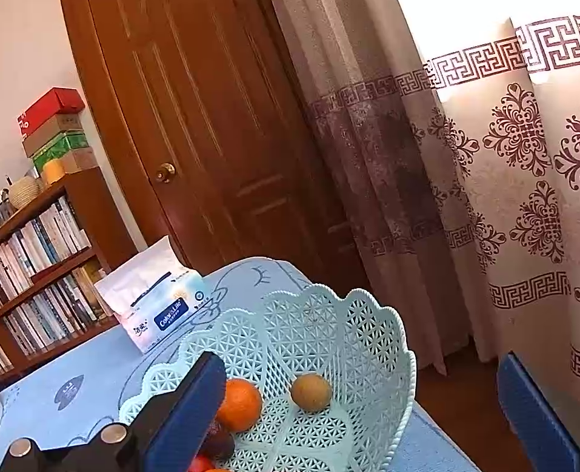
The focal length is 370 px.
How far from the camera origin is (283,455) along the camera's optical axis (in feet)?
0.683

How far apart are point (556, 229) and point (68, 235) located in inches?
57.59

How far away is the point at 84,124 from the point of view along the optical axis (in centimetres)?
128.6

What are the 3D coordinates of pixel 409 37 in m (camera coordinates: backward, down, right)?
(-0.718, -0.447, 0.246)

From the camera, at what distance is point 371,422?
19.6 centimetres

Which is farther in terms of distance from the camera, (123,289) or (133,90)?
(133,90)

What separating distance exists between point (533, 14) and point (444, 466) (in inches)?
14.68

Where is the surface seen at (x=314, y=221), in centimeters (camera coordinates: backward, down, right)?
(-138.6, -5.3, 9.0)

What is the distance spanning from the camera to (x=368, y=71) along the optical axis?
815 mm

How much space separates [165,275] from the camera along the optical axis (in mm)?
491

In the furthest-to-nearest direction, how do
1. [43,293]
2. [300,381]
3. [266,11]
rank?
1. [43,293]
2. [266,11]
3. [300,381]

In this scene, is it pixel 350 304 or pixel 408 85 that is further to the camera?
pixel 408 85

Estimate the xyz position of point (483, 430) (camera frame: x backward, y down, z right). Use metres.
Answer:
(-0.725, 0.476, 0.454)

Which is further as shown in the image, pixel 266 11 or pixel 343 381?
pixel 266 11

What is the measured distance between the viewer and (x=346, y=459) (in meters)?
0.189

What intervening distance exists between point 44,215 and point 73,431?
115.4 cm

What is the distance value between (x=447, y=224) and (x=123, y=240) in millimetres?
1136

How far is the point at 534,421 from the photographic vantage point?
70mm

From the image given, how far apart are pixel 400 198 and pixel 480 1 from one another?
0.544m

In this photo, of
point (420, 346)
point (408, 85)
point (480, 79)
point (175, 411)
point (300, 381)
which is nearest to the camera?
point (175, 411)

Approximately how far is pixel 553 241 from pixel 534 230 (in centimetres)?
4.1

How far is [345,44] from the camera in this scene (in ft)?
2.620

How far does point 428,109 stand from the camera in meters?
0.775
